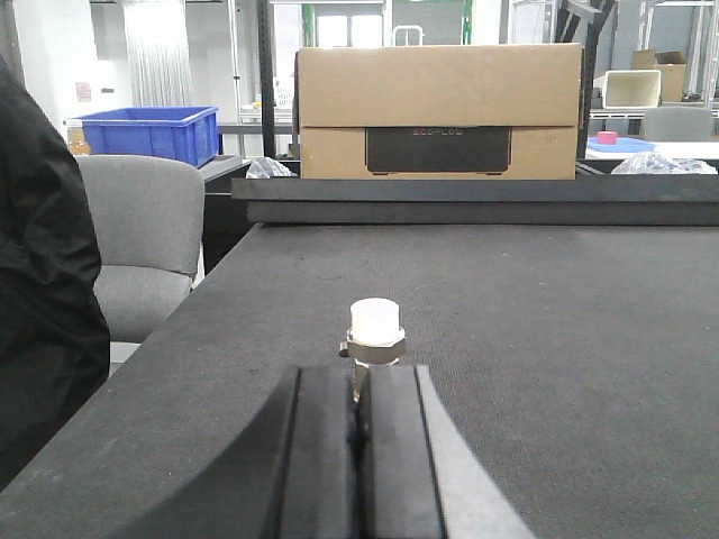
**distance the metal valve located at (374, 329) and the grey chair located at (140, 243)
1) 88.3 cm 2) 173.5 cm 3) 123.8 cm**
1

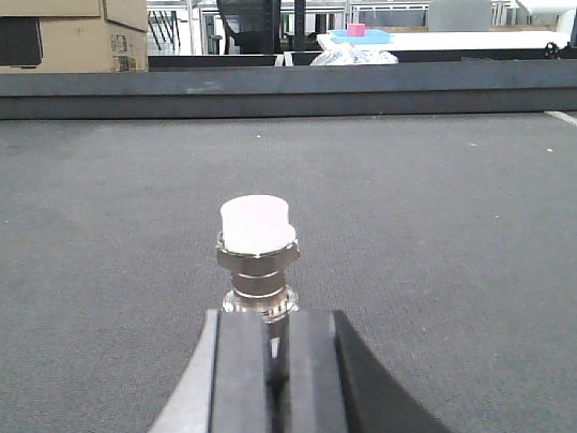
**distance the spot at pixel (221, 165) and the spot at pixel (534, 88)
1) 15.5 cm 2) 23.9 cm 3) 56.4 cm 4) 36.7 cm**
3

